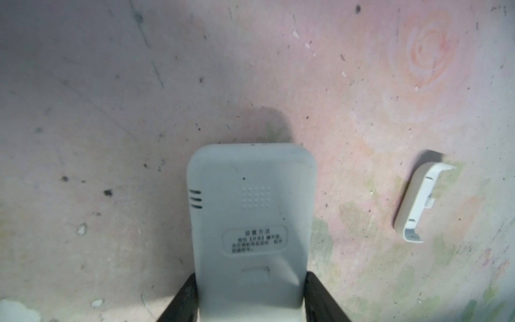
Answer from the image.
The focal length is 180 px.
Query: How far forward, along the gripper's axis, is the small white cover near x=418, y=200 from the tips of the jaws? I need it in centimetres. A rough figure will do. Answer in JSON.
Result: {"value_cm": 5}
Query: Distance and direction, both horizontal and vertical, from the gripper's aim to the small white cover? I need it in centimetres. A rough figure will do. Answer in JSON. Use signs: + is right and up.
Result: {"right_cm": 12, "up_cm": 2}
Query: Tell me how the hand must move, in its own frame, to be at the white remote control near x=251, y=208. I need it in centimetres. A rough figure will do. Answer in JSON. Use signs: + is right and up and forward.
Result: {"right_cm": 0, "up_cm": 4, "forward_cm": 0}
